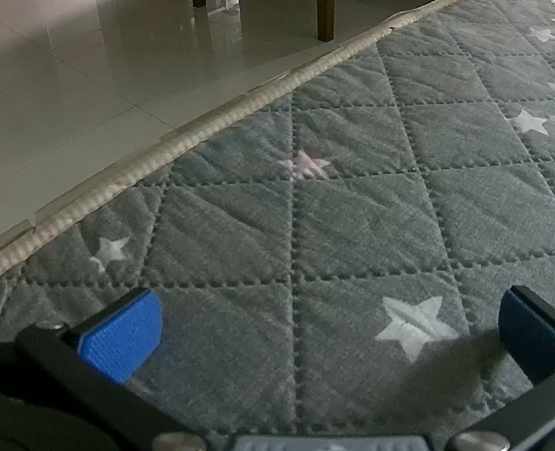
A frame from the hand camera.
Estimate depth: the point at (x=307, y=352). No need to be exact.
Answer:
roughly 15 cm
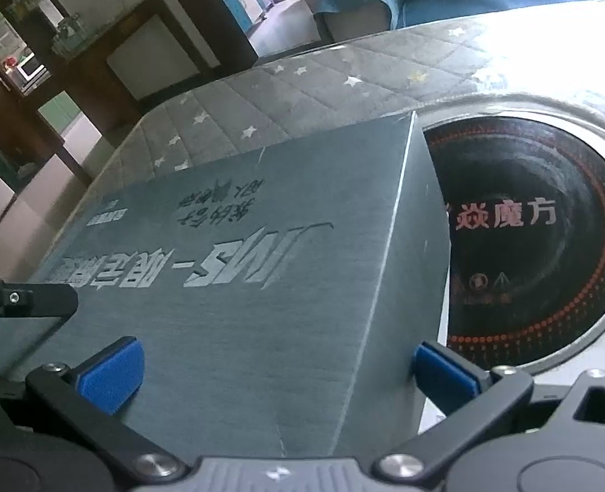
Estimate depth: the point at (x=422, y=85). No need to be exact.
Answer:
roughly 41 cm
